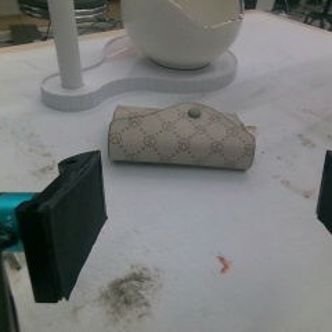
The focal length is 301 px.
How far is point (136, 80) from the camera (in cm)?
31.9
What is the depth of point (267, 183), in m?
0.232
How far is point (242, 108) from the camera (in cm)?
32.2
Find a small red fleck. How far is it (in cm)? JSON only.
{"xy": [224, 264], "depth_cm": 17.3}
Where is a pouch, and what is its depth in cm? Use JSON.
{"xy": [183, 136], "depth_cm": 22.1}
